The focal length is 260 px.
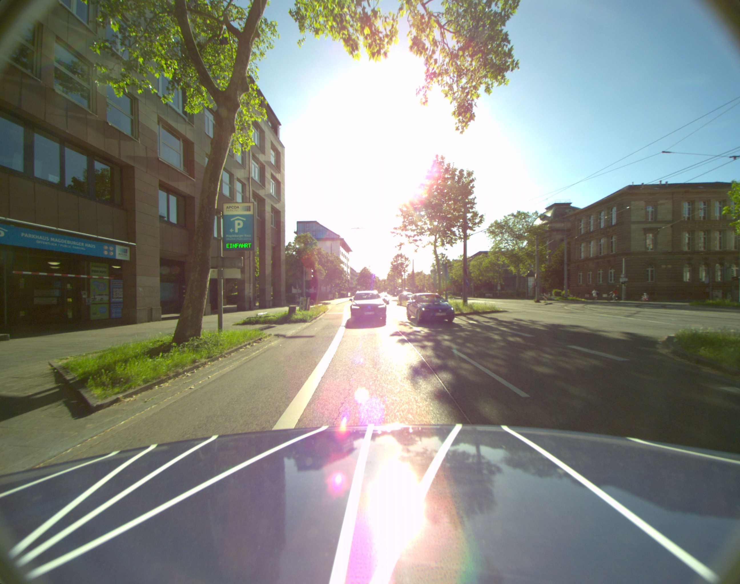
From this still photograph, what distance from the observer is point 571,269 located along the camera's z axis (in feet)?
166

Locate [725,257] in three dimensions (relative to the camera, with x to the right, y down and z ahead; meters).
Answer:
(53.21, -5.63, 39.00)

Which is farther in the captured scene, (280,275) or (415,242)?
(280,275)

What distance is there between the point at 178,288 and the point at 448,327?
59.8 ft

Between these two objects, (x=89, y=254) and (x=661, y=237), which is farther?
(x=661, y=237)

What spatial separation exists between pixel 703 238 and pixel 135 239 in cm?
6780

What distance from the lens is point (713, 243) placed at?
1541 inches

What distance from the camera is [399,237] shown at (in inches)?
996

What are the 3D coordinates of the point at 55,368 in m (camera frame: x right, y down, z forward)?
(-6.87, 1.60, 5.65)

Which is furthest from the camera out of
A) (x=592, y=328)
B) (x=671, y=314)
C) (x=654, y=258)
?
(x=654, y=258)

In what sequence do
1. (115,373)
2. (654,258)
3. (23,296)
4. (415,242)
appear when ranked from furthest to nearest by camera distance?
(654,258)
(415,242)
(23,296)
(115,373)

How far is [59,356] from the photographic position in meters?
6.60

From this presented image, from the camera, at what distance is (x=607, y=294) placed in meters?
39.5

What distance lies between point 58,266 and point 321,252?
3616 centimetres

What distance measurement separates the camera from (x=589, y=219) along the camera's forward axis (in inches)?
1842

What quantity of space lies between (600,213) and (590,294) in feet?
48.1

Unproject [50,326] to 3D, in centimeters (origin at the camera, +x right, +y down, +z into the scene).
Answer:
(-1453, 145, 1176)

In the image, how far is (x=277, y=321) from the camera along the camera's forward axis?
1339 centimetres

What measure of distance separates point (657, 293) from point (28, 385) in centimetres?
6024

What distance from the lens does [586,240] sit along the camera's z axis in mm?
46919

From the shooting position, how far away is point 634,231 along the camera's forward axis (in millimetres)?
39538

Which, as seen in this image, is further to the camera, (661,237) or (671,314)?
(661,237)

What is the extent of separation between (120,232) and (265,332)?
319 inches
